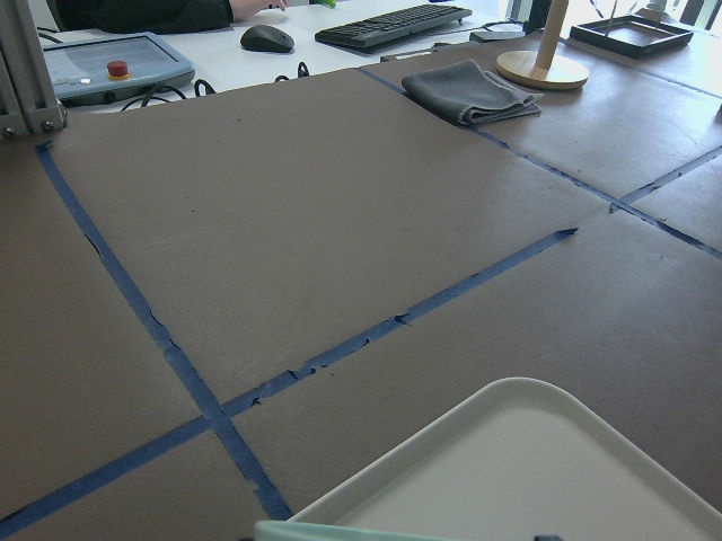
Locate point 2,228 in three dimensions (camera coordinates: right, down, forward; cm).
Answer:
(-26.2, -3.3, 38.2)

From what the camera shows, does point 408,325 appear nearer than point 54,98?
Yes

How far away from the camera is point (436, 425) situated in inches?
10.30

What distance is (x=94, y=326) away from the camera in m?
0.315

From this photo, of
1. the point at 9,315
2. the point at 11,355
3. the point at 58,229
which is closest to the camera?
the point at 11,355

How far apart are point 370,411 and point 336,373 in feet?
0.104

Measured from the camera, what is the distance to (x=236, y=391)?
28.6 cm

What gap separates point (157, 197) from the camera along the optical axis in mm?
429

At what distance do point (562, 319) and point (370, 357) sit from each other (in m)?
0.137

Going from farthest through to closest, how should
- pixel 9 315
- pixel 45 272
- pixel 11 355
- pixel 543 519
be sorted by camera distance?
pixel 45 272
pixel 9 315
pixel 11 355
pixel 543 519

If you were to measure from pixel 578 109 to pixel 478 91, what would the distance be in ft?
0.438

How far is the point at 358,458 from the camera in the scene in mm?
261

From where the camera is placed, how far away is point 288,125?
0.557 metres

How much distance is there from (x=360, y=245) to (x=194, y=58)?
0.786 meters

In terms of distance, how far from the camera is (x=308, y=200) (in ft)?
1.457

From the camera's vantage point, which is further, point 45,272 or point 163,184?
point 163,184

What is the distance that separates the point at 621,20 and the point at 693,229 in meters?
0.749

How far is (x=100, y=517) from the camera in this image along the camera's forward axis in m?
0.228

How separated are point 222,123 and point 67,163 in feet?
0.515

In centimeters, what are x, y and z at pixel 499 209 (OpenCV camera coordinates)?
(12.0, -5.6, 45.7)

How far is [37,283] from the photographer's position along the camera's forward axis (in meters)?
0.340

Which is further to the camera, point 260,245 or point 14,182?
point 14,182

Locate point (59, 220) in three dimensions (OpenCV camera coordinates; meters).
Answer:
(-0.228, -0.040, 0.395)
